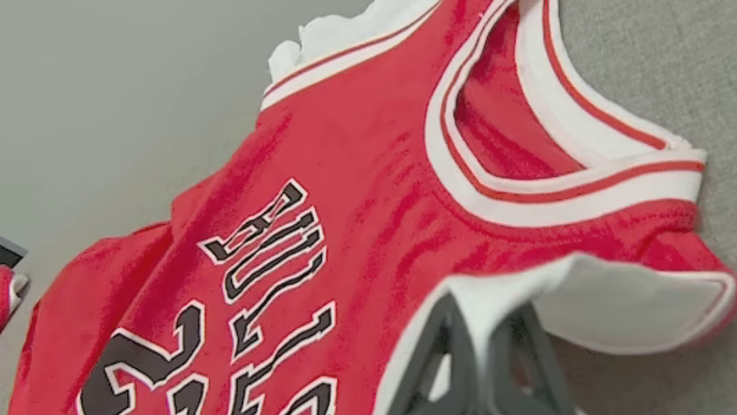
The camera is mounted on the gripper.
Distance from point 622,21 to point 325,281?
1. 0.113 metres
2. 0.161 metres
2. 0.161 metres

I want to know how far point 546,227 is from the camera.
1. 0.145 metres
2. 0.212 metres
2. 0.212 metres

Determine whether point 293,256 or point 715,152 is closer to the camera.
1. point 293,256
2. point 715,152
2. point 715,152

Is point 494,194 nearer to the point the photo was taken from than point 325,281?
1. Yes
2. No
1. Yes

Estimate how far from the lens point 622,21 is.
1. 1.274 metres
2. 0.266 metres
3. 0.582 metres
2. 0.266 metres

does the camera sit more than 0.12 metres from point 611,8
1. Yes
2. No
1. Yes

